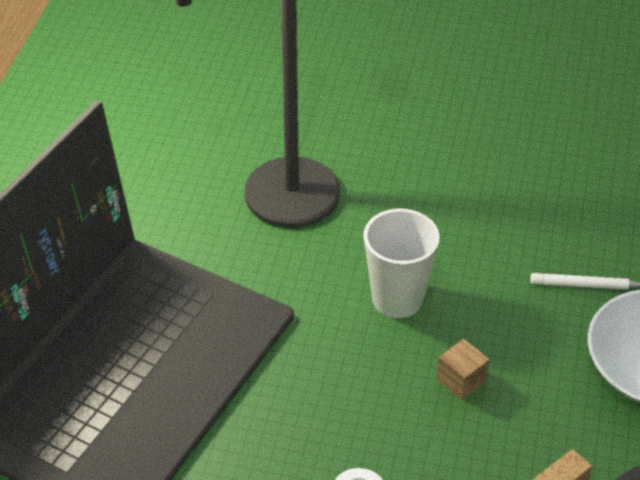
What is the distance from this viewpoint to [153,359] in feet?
4.779

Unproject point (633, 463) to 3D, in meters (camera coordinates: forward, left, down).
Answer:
(1.384, -0.310, 0.221)

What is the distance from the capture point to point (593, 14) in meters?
1.880

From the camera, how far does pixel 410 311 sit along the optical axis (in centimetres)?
150.8

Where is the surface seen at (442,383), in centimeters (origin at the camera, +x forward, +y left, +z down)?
(145.0, -12.7, 14.9)

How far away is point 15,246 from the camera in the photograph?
4.545 ft

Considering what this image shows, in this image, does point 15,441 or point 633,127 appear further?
point 633,127

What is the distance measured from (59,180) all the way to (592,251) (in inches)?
23.56

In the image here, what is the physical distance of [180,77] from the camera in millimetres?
1789

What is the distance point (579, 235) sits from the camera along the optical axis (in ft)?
5.243

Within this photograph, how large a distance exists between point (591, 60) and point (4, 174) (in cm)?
75.7

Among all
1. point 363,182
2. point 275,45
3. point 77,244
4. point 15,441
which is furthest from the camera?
point 275,45

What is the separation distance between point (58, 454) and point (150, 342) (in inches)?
6.38

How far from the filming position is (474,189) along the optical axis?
5.411 feet

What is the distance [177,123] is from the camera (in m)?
1.729

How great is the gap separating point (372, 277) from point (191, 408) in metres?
0.236
